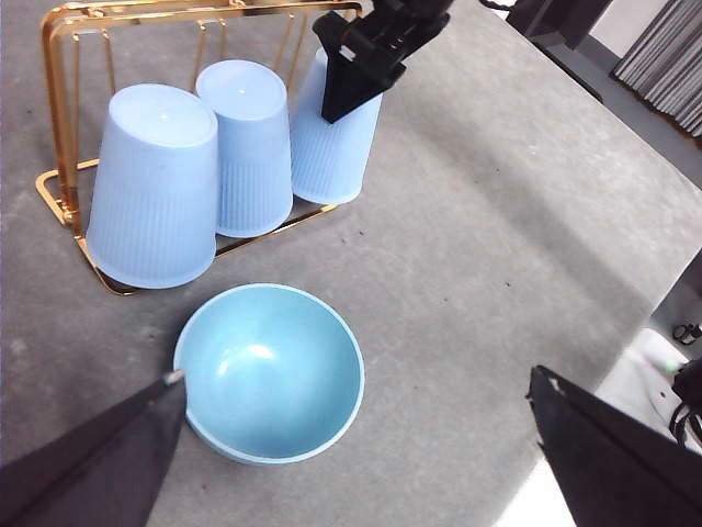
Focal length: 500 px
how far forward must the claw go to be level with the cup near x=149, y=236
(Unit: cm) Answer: 18.1cm
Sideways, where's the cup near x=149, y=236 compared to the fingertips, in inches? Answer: left 5.0in
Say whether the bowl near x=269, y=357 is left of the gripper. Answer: yes
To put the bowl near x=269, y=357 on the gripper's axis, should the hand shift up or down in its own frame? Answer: down
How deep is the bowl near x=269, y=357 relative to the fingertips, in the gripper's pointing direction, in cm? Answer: 21.2cm
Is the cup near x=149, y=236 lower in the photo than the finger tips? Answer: no
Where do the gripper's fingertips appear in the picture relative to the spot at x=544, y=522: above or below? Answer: above
